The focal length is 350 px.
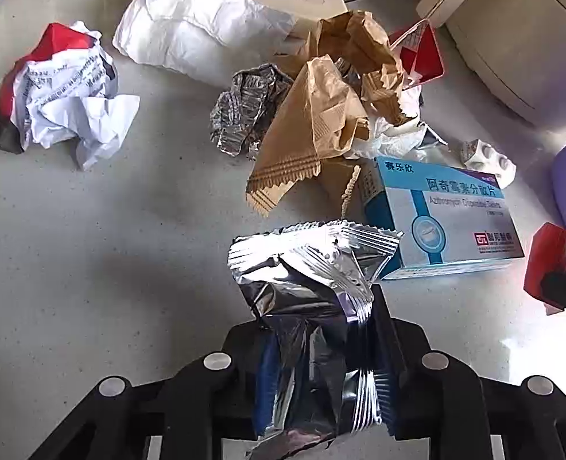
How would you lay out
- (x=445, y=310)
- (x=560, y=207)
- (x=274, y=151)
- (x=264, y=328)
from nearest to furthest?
(x=264, y=328), (x=274, y=151), (x=445, y=310), (x=560, y=207)

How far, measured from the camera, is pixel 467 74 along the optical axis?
310mm

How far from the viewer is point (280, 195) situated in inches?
5.31

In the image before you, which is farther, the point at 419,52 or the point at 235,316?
the point at 419,52

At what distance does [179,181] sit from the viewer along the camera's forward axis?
16.6 centimetres

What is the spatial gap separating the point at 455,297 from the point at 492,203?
2.60 inches

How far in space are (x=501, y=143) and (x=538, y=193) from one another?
60 mm

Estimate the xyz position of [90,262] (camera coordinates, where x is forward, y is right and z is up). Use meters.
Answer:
(0.136, -0.083, -0.015)

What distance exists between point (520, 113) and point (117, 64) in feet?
1.21

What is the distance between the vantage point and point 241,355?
0.09 m

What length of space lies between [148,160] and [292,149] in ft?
0.26

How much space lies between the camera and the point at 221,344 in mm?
140

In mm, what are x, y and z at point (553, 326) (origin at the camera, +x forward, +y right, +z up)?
(199, 198, -77)

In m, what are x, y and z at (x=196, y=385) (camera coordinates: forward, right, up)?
(0.073, -0.020, -0.035)

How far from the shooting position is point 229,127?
0.517ft

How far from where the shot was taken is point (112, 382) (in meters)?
0.07

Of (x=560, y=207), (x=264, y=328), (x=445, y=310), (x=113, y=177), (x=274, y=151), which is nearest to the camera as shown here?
(x=264, y=328)

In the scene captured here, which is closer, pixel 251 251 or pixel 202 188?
pixel 251 251

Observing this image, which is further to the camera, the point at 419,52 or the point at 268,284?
the point at 419,52

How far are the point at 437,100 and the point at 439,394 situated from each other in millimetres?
266

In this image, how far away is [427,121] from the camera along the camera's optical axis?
247mm

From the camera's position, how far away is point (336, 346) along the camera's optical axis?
3.91 inches

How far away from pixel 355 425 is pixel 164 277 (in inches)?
3.76
